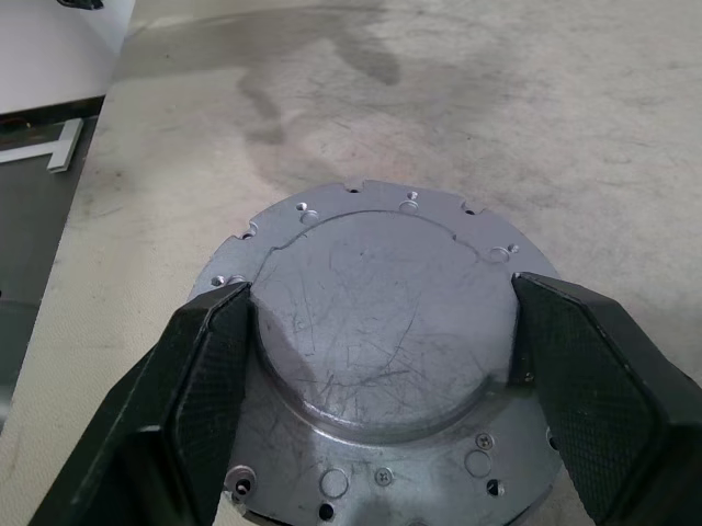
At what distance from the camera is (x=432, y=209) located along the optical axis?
0.117 meters

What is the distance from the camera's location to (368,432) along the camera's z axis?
8.3cm

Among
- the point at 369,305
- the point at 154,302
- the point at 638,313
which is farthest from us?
the point at 154,302

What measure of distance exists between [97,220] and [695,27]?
28.9 cm

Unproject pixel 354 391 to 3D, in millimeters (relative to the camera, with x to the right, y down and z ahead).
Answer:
(2, 26, 87)

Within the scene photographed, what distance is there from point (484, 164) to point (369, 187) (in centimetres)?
6.4

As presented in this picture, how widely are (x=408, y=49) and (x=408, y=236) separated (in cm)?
16.0

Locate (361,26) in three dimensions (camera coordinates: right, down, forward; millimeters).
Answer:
(10, -138, 249)

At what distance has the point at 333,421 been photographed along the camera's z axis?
3.30 inches

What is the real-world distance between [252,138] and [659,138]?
16.6 cm

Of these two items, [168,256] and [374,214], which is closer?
[374,214]

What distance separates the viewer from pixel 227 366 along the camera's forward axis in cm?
8.3

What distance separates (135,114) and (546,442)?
0.232 meters

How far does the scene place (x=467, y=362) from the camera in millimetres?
90

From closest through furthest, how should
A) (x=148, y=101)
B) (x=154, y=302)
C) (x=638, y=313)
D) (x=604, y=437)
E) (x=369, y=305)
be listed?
(x=604, y=437), (x=369, y=305), (x=638, y=313), (x=154, y=302), (x=148, y=101)

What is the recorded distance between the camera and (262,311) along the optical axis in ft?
0.324

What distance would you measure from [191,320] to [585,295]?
7.2 centimetres

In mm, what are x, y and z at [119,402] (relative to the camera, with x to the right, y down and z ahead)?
(-32, 20, 62)

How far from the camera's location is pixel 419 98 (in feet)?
0.653

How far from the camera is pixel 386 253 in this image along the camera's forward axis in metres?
0.106

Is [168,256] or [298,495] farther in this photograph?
[168,256]

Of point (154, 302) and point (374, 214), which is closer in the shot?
point (374, 214)

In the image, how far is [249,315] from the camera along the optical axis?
0.324ft
